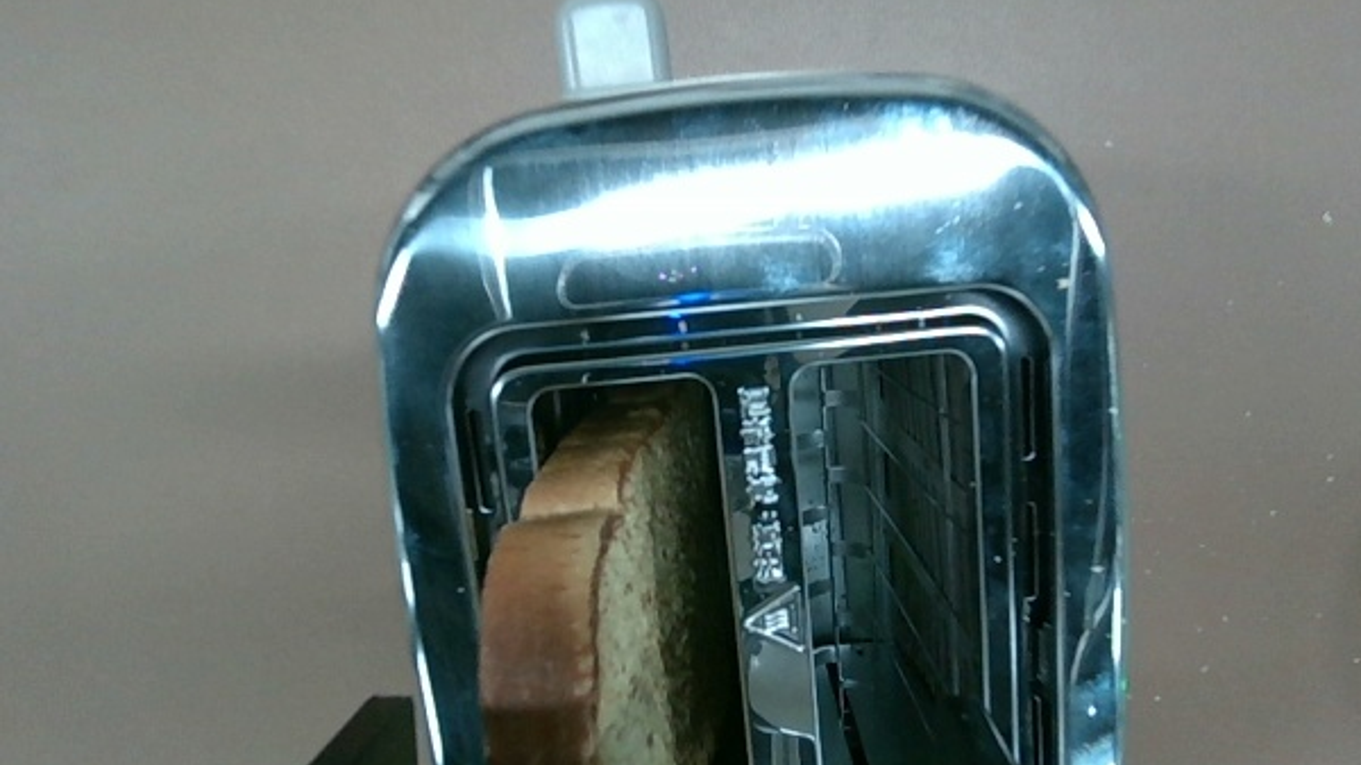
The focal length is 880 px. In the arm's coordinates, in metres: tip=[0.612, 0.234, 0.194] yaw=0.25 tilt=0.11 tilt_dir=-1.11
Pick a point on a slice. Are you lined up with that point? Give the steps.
Slice: pixel (606, 673)
Where the gripper would land: (683, 641)
Error right in the image: about -0.011 m
Error up in the image: about 0.017 m, ignoring height (the point only appears below the landing spot because of the viewpoint)
Image right, in the arm's axes = (cos(yaw), sin(yaw)) = (cos(0.25), sin(0.25)) = (0.969, 0.247)
Image up, in the arm's axes = (-sin(yaw), cos(yaw)) = (-0.247, 0.969)
Move = error right * image right + error up * image up = -0.011 * (0.969, 0.247) + 0.017 * (-0.247, 0.969) = (-0.015, 0.014) m
Target = tip + move = (0.612, 0.234) + (-0.015, 0.014) = (0.597, 0.248) m
Length of the move = sqrt((-0.015)^2 + 0.014^2) = 0.021 m
Lined up (within 0.02 m)? 0.021 >= 0.02, so no
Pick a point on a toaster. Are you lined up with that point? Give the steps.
Toaster: pixel (858, 257)
Where the gripper would land: (683, 641)
Error right in the image: about 0.036 m
Error up in the image: about 0.083 m
Image right, in the arm's axes = (cos(yaw), sin(yaw)) = (cos(0.25), sin(0.25)) = (0.969, 0.247)
Image up, in the arm's axes = (-sin(yaw), cos(yaw)) = (-0.247, 0.969)
Move = error right * image right + error up * image up = 0.036 * (0.969, 0.247) + 0.083 * (-0.247, 0.969) = (0.014, 0.089) m
Target = tip + move = (0.612, 0.234) + (0.014, 0.089) = (0.626, 0.323) m
Length of the move = sqrt(0.014^2 + 0.089^2) = 0.090 m
Lined up (within 0.02 m)? 0.090 >= 0.02, so no
